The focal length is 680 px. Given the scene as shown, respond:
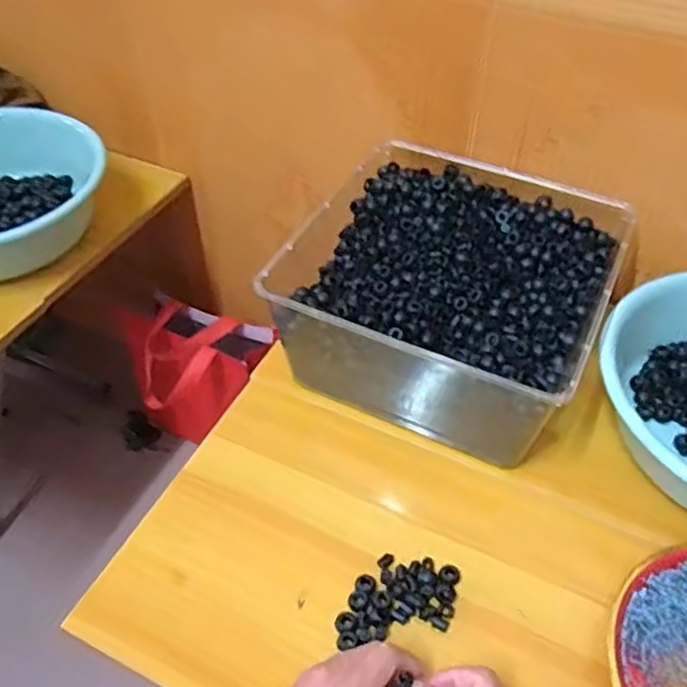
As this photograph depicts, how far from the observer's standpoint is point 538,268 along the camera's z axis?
2.340 ft

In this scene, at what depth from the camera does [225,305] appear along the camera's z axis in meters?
1.136

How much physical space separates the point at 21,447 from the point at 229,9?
2.360 feet

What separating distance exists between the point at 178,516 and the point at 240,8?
594 mm

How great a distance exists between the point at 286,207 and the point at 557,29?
1.449ft

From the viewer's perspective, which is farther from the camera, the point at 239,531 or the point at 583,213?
the point at 583,213

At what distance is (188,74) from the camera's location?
0.911 m

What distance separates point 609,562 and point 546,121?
1.441ft

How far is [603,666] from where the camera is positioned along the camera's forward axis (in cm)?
52.6

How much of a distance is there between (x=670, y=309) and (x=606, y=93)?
22.8cm

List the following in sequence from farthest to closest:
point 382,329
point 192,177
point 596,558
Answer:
point 192,177 > point 382,329 > point 596,558

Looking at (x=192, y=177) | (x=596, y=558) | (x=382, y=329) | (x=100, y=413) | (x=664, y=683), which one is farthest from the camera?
(x=100, y=413)

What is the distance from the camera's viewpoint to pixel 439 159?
77.5 centimetres

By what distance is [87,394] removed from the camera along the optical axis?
1.119 metres

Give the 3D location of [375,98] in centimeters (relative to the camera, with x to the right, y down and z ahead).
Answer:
(3.9, -29.2, 81.5)

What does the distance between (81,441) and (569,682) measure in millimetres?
880

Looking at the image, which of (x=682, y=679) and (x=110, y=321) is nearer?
(x=682, y=679)

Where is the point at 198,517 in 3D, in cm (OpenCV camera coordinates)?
(-13.2, 15.8, 62.0)

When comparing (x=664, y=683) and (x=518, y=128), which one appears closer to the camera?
(x=664, y=683)

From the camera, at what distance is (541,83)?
2.258 feet

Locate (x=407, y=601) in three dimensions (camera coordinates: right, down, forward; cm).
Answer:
(5.3, 21.5, 56.4)

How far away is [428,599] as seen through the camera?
1.858 feet

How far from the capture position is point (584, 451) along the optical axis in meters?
0.680
